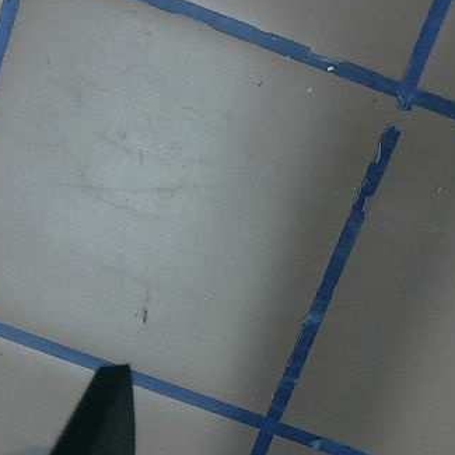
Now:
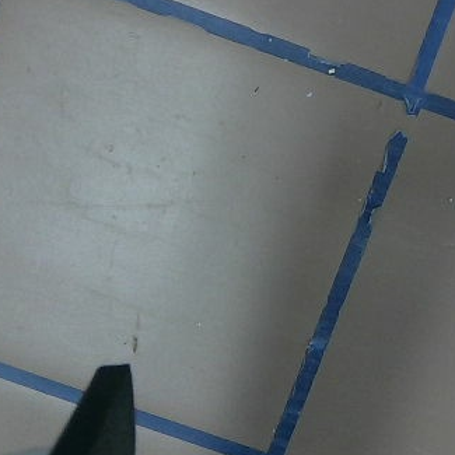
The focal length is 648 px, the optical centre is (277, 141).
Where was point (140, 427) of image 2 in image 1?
[149, 394]
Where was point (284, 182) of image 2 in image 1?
[285, 170]
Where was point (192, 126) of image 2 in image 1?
[200, 117]
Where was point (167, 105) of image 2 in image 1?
[177, 97]
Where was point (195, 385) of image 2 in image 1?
[199, 355]
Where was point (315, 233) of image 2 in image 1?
[313, 217]
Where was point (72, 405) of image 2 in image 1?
[86, 370]
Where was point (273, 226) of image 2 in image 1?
[274, 210]
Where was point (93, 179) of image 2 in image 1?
[107, 164]
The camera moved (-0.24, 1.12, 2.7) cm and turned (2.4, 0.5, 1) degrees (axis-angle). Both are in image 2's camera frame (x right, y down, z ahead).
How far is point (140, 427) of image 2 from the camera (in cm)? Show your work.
In image 1: (149, 394)
Lens distortion: small
Corrected for the turn = (149, 394) rotated by (-2.4, -0.5, -1) degrees = (146, 429)
Disparity in x = 146 − 140 = 6 px, too small to triangulate
Depth ≈ 40.0 cm
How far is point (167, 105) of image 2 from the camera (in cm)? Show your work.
In image 1: (177, 97)
Lens distortion: small
Corrected for the turn = (177, 97) rotated by (-2.4, -0.5, -1) degrees = (171, 126)
Disparity in y = 126 − 105 = 21 px
Pixels from centre = 126 − 141 = -15 px
Depth = (focal length × move down − pixels from centre × move ahead) ÷ disparity = (648 × 1.12 − (-15) × 2.7) ÷ 21 = (725.76 − (-40.5)) ÷ 21 = 766.26 ÷ 21 = 36.5 cm
